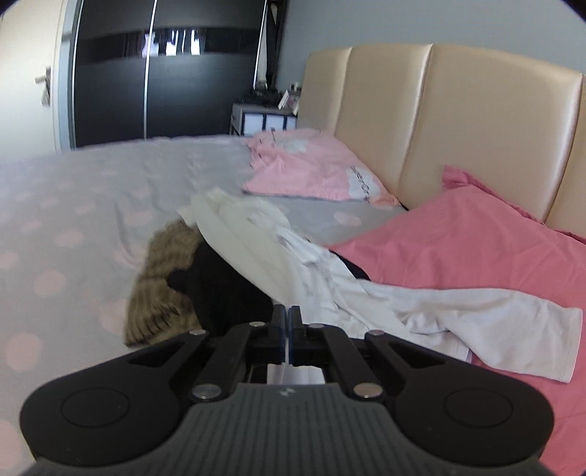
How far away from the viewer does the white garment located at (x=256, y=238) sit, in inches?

Close to 13.8 in.

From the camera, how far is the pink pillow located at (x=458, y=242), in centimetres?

About 38.0 cm.

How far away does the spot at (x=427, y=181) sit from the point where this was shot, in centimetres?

It's roughly 70.0 cm from the lens.

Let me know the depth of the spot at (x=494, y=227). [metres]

0.367 m from the camera.

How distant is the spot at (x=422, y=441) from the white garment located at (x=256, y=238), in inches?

It comes to 12.7 in.

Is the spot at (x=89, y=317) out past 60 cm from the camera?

nope

